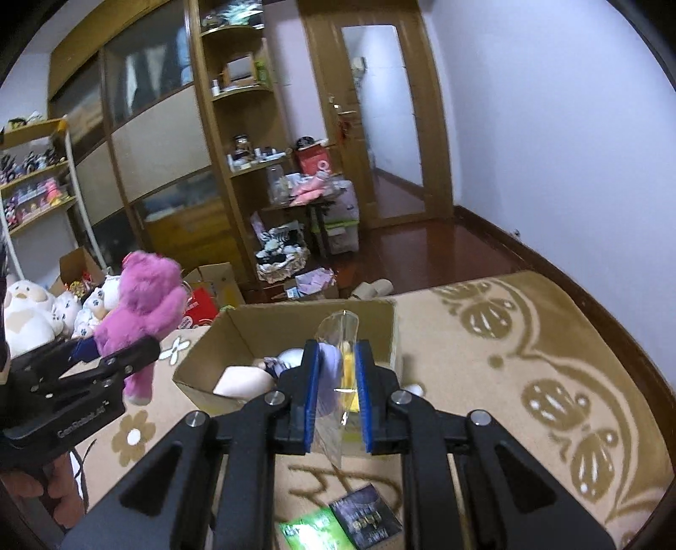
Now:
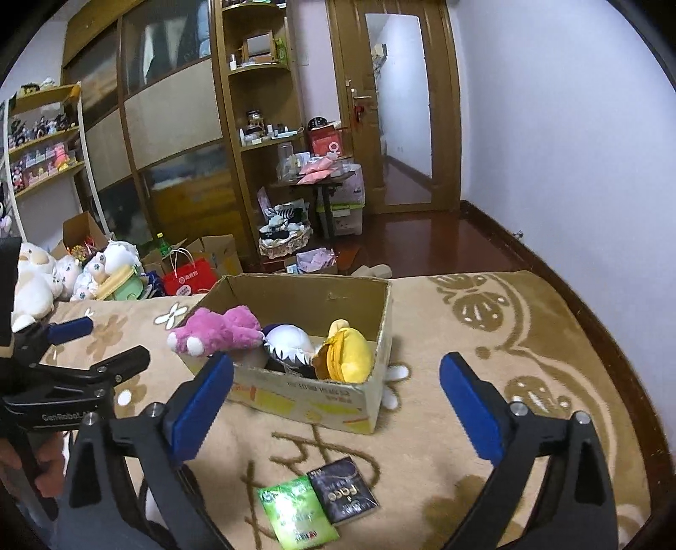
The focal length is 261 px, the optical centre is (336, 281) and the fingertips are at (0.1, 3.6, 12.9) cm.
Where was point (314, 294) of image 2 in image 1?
[320, 321]
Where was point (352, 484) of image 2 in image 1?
[376, 511]
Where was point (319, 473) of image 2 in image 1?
[341, 503]
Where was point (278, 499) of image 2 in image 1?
[302, 532]
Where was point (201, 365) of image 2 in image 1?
[209, 402]
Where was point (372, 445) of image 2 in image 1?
[392, 469]
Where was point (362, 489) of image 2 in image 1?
[387, 515]
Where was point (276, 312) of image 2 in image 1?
[282, 342]
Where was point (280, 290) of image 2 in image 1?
[284, 320]
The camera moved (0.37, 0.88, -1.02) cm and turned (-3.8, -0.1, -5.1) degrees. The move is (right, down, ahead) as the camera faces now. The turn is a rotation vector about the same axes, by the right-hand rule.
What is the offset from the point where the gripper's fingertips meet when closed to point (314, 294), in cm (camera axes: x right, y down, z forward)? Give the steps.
In image 1: (320, 321)
Lens distortion: small
Without the rotation = (320, 321) rotated by (3.8, 0.1, 5.1) degrees = (318, 302)
Parallax in y = 302 - 294 = 8 px, too small to triangulate
Estimated depth ≈ 34.3 cm
Right of the camera = (x - centre x) × depth / focal length = (314 - 336) × 34.3 / 261 = -2.9 cm
Down from the camera = (y - centre y) × depth / focal length = (294 - 281) × 34.3 / 261 = 1.7 cm
Offset = (right, down, depth) - fingertips = (-2.9, 1.7, 34.3) - (0.1, 3.6, 12.9) = (-3.0, -1.9, 21.4) cm
Between the fingers? no
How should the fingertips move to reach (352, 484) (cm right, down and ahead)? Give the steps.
In image 1: (376, 511)
Lens distortion: too large to triangulate
Estimated depth ≈ 18.9 cm
Right of the camera ≈ 1.5 cm
Down from the camera ≈ 19.0 cm
Offset = (right, down, depth) - fingertips = (1.5, 19.0, 18.9) - (0.1, 3.6, 12.9) = (1.4, 15.4, 6.0) cm
Between the fingers? no
